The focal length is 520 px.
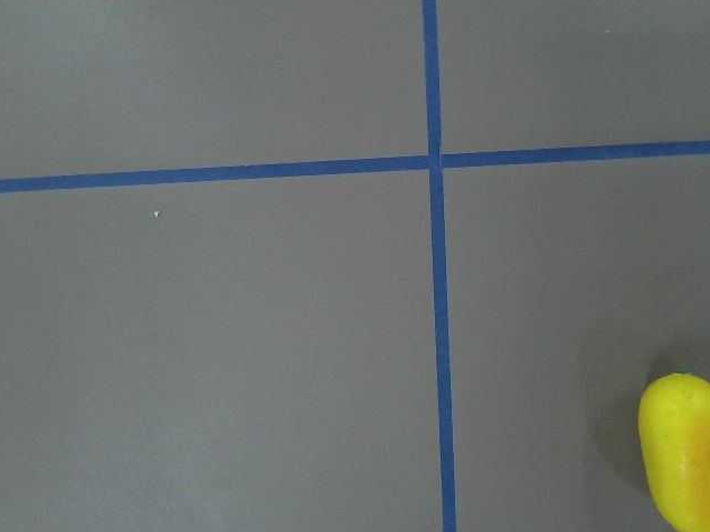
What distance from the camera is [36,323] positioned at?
409 mm

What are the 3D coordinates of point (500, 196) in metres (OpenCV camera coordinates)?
(0.107, -0.052, 0.383)

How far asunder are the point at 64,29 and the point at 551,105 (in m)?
0.369

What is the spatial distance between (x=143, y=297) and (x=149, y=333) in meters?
0.028

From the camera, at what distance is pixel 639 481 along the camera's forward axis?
390mm

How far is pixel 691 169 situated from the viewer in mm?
374

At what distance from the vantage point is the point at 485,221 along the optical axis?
0.385 m

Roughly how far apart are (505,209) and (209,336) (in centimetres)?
24.5

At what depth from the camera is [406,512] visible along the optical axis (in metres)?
0.402

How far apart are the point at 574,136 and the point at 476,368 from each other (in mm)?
185

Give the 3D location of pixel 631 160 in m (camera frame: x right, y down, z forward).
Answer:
(0.200, -0.077, 0.376)

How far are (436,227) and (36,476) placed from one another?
0.377 metres

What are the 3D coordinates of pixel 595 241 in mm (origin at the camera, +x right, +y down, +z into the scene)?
(177, -18, 381)

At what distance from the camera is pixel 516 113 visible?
378 millimetres

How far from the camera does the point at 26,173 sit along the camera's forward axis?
1.317 ft

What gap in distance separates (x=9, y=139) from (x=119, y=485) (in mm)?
286

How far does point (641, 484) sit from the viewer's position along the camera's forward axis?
390mm

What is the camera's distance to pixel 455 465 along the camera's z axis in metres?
0.398
